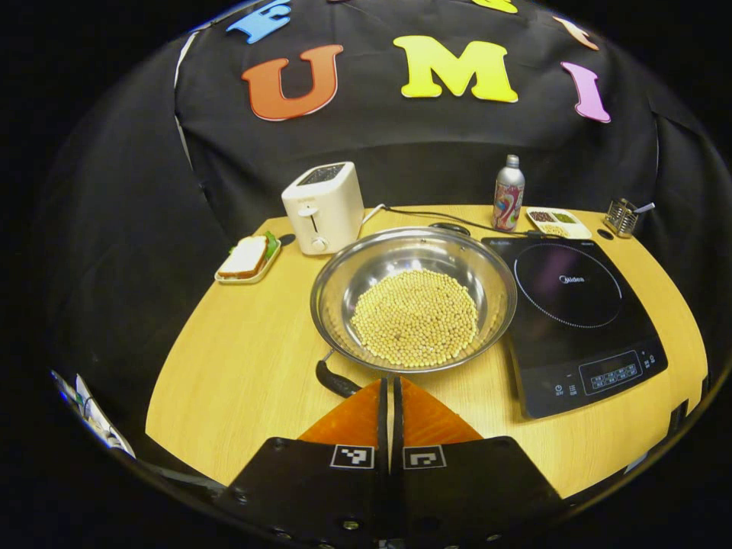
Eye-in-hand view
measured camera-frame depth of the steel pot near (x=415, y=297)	0.353 metres
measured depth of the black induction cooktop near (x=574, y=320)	0.211 metres
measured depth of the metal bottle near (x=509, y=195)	0.400 metres
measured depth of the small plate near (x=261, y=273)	0.458 metres
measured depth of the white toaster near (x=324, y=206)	0.415 metres
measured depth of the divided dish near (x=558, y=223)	0.419 metres
